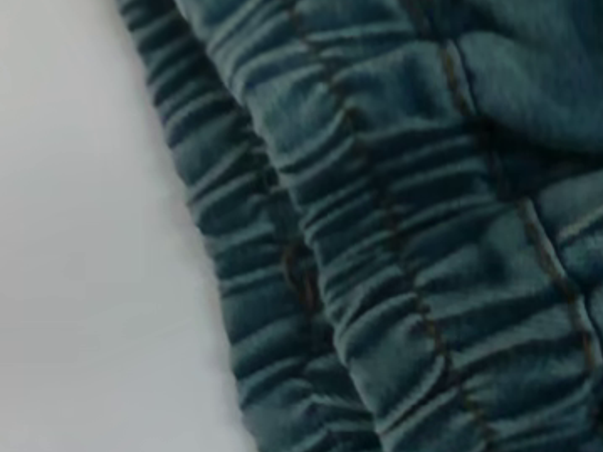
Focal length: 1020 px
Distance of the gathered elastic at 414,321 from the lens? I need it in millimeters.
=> Depth: 183 millimeters.
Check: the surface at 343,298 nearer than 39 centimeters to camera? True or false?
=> true
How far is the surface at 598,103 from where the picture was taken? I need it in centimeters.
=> About 19.1 centimeters from the camera.
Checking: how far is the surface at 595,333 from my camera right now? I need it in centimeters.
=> Roughly 17.7 centimeters.
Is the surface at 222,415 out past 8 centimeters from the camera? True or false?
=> true
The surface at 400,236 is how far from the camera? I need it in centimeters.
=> Close to 18.8 centimeters.
